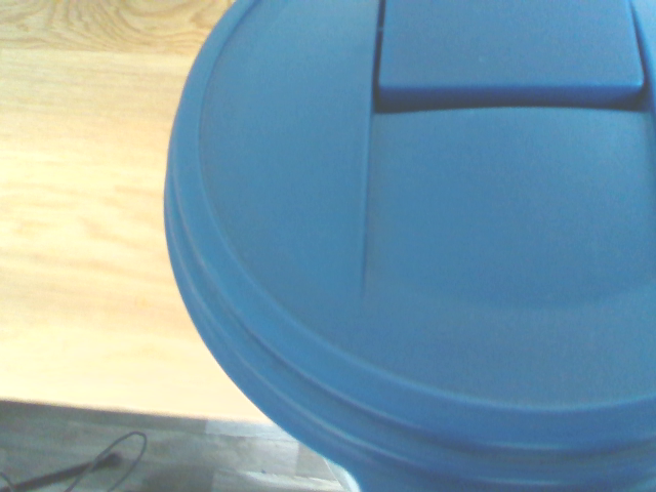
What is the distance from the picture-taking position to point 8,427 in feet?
4.043

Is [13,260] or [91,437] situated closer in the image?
[13,260]

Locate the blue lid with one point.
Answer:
[429, 235]

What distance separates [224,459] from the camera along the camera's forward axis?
119.0cm

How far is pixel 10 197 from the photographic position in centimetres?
45.7

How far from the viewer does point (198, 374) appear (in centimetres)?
42.6

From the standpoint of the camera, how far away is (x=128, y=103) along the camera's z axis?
0.465 metres

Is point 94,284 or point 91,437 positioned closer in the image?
point 94,284

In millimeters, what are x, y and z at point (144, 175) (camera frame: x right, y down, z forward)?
(-135, -47, 454)

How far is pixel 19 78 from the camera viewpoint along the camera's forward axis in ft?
1.557

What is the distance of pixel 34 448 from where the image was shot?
122.3 cm

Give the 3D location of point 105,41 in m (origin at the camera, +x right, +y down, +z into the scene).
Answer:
(-0.170, -0.151, 0.476)

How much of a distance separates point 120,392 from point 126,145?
177mm

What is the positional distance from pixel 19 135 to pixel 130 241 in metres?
0.119

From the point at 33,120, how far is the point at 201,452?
881 mm

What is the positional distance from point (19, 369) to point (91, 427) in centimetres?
87.3

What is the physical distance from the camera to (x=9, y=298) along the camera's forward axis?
1.454 ft
